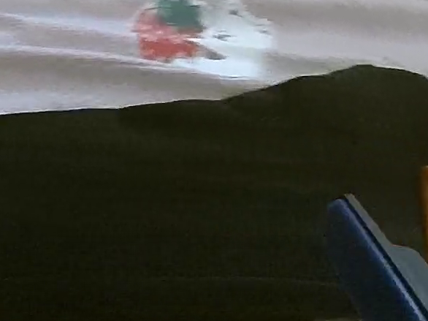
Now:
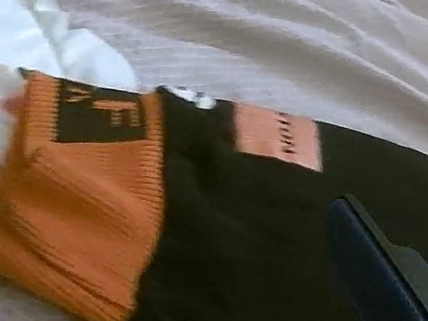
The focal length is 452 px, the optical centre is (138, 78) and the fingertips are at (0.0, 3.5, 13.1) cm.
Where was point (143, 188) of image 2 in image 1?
out of view
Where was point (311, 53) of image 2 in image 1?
out of view
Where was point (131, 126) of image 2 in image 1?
out of view
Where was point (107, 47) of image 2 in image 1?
out of view
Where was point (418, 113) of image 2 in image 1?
[95, 71]
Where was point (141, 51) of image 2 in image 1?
out of view
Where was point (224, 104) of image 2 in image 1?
out of view
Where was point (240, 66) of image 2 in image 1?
out of view
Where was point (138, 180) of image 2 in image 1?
out of view
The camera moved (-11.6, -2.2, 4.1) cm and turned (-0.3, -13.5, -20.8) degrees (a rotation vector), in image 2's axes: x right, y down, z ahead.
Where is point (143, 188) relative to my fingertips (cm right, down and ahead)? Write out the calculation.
Same point in image 1: out of view, so can't triangulate
Depth by eye ≈ 14.2 cm
Right of the camera = (x - centre x) × depth / focal length = (143 - 138) × 14.2 / 452 = 0.2 cm
Down from the camera = (y - centre y) × depth / focal length = (188 - 78) × 14.2 / 452 = 3.5 cm
Offset = (right, down, depth) - fingertips = (0.2, 3.5, 14.2) - (0.0, 3.5, 13.1) = (0.2, 0.0, 1.1) cm
Would closing now pinch that exact spot? maybe
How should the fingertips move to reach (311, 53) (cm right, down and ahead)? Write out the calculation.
Same point in image 1: out of view, so can't triangulate
Depth by eye ≈ 22.3 cm
Right of the camera ≈ 9.0 cm
Down from the camera ≈ -1.3 cm
Offset = (right, down, depth) - fingertips = (9.0, -1.3, 22.3) - (0.0, 3.5, 13.1) = (9.0, -4.8, 9.2) cm
Would closing now pinch that exact spot? no
